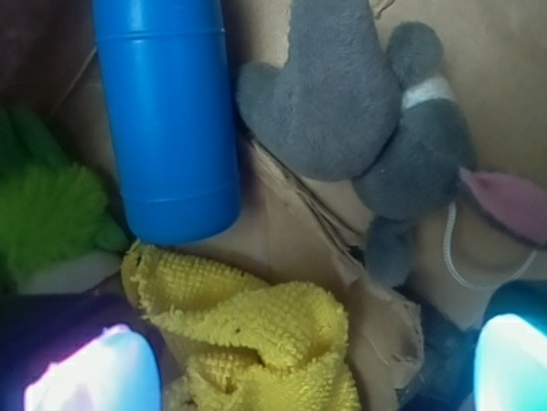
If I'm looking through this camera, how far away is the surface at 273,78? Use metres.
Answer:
0.119m, roughly.
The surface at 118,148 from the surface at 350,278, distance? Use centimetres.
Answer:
Around 7.4cm, point to point.
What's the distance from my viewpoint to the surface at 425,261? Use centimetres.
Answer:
I'd estimate 13.8cm.
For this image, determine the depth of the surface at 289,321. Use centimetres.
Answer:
It's 11.5cm away.
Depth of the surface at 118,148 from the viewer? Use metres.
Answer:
0.118m or so.
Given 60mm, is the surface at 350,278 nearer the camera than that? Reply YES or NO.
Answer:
NO.
